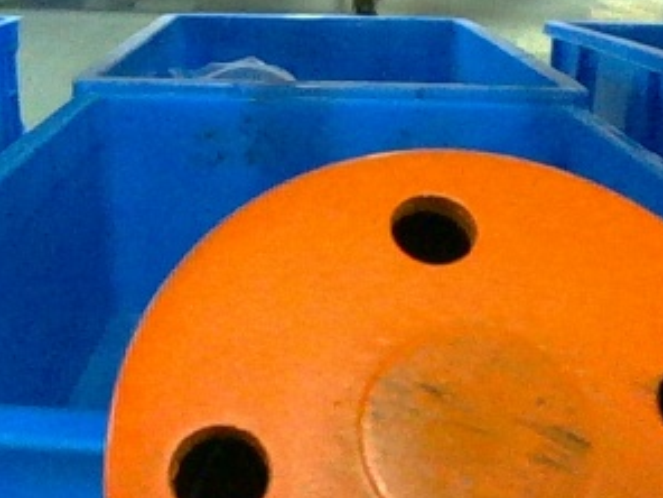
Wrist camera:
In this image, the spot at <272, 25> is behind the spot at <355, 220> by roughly 0.95 meters.
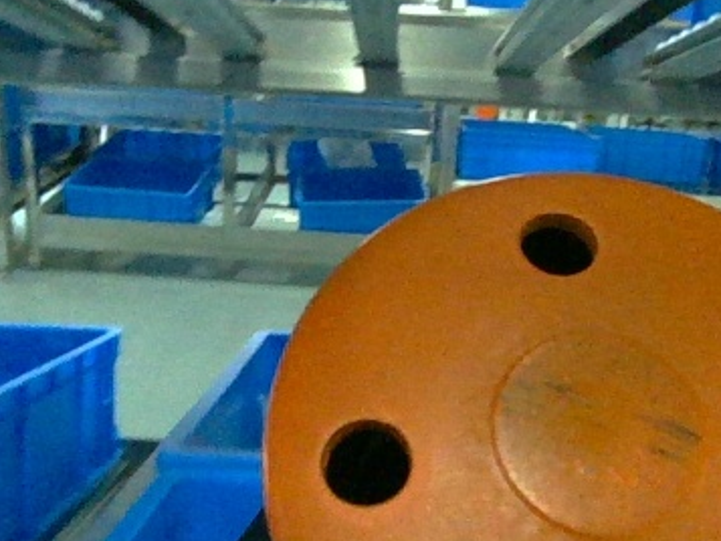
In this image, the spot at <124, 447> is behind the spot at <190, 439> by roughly 0.41 meters.
